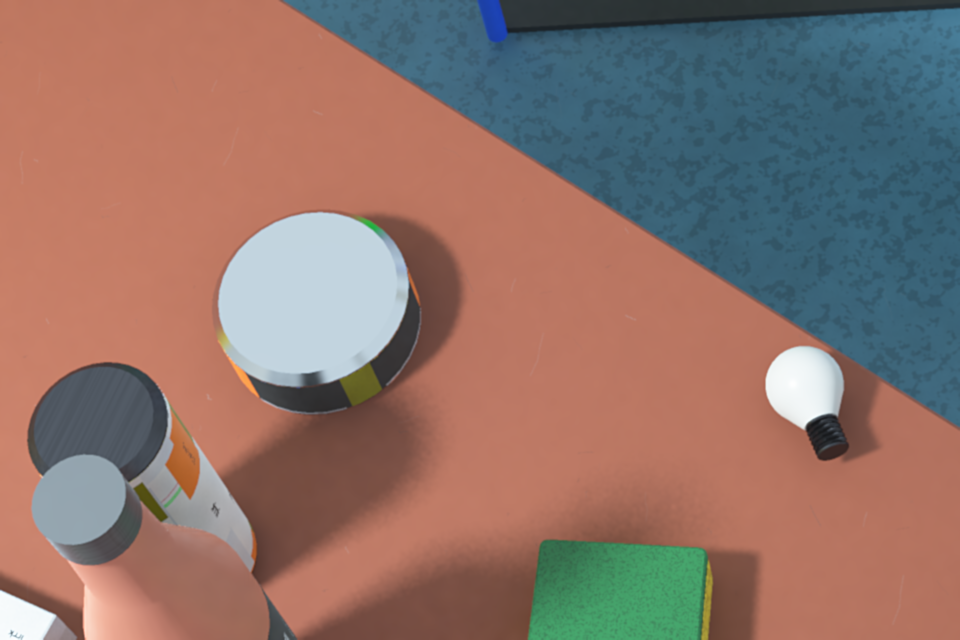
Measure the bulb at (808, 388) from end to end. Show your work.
Real span: about 3.7 cm
Edge pixels: (779, 355), (840, 425)
Apparent span = sqrt((840 - 779)^2 + (425 - 355)^2) = 93 px
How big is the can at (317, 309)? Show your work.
Real span: about 8.7 cm
Edge pixels: (268, 224), (368, 399)
Apparent span = sqrt((368 - 268)^2 + (399 - 224)^2) = 202 px
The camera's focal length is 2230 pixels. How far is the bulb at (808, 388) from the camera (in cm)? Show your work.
Distance from the camera = focal length * real span / apparent span = 2230 * 3.7 / 93 = 88.7 cm
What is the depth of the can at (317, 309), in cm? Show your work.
Distance from the camera = focal length * real span / apparent span = 2230 * 8.7 / 202 = 96.0 cm
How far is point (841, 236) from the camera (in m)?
1.685
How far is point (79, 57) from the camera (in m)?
1.059
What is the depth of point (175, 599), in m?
0.726
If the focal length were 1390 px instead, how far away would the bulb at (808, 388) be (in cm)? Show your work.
Distance from the camera = focal length * real span / apparent span = 1390 * 3.7 / 93 = 55.3 cm
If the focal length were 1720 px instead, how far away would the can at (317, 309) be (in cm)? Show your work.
Distance from the camera = focal length * real span / apparent span = 1720 * 8.7 / 202 = 74.1 cm
